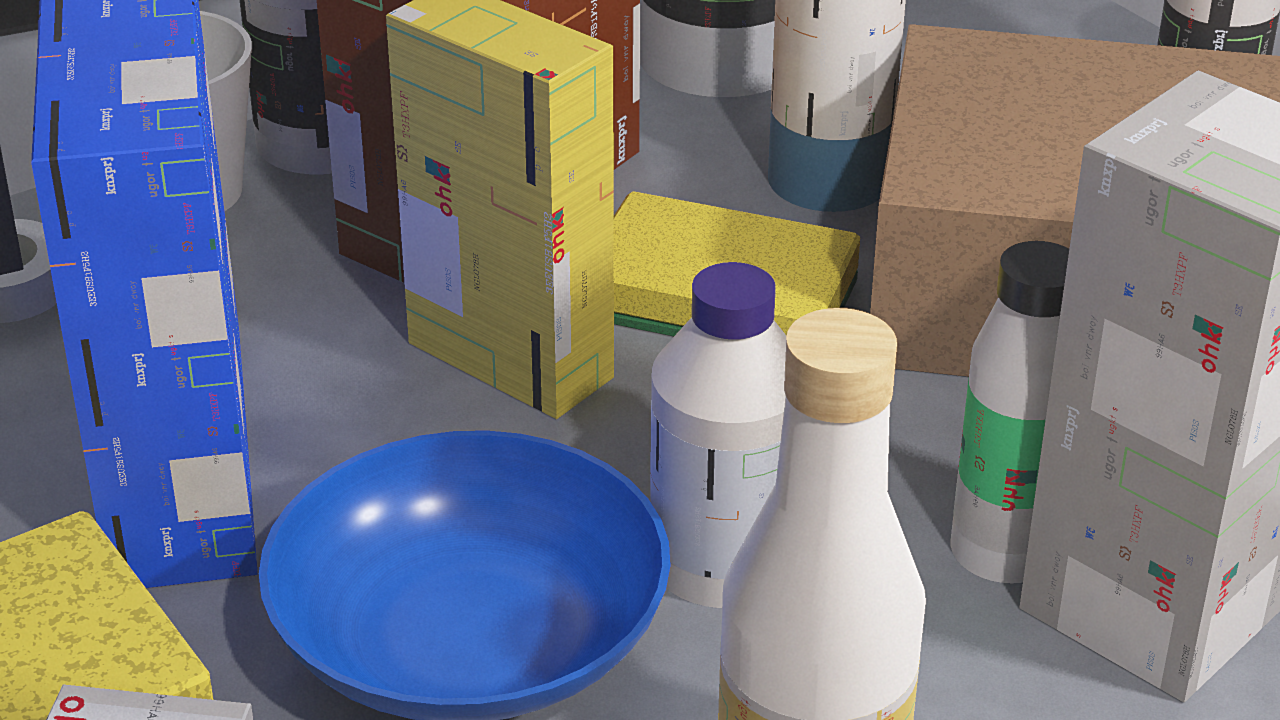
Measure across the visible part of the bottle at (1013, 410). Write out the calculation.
Actual span ~ 3.1 cm
Endpoints: (966, 403), (1045, 415)
Apparent span = sqrt((1045 - 966)**2 + (415 - 403)**2) = 80 px
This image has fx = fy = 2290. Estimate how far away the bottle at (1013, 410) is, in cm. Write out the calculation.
Distance from the camera = focal length * actual span / apparent span = 2290 * 3.1 / 80 = 88.7 cm
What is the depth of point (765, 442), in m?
0.831
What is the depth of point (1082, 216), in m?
0.767
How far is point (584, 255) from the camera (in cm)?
93.6
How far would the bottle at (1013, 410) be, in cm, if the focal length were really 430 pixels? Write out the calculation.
Distance from the camera = focal length * actual span / apparent span = 430 * 3.1 / 80 = 16.7 cm
